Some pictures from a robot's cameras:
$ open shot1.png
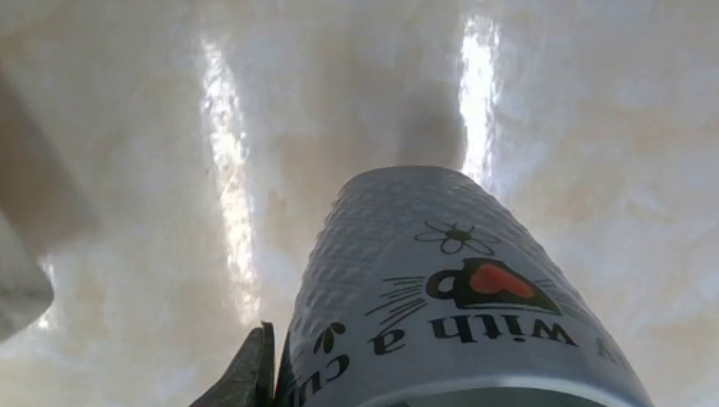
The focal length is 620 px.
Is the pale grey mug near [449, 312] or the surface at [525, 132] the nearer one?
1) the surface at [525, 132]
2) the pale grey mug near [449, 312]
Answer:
2) the pale grey mug near [449, 312]
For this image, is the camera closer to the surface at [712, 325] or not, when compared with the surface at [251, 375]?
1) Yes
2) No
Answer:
2) No
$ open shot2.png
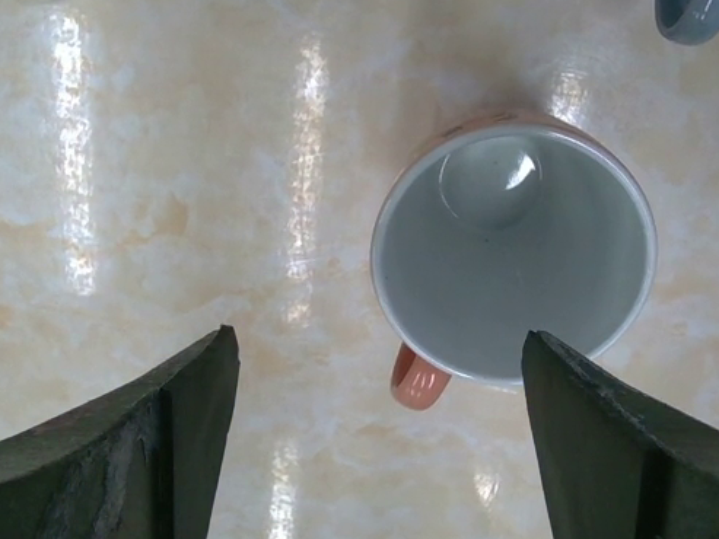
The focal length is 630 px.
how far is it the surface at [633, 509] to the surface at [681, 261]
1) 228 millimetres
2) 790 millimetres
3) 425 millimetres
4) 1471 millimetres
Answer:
1) 228 millimetres
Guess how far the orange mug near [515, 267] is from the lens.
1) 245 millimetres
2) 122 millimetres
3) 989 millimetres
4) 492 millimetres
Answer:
1) 245 millimetres
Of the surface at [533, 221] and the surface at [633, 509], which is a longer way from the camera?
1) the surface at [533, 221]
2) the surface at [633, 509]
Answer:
1) the surface at [533, 221]
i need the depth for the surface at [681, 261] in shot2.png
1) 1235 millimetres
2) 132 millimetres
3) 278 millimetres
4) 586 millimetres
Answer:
3) 278 millimetres
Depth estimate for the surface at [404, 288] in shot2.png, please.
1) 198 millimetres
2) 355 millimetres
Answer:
1) 198 millimetres
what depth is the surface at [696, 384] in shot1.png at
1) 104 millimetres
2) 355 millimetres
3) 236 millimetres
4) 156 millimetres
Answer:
3) 236 millimetres
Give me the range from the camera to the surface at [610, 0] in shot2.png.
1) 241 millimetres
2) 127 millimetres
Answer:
1) 241 millimetres
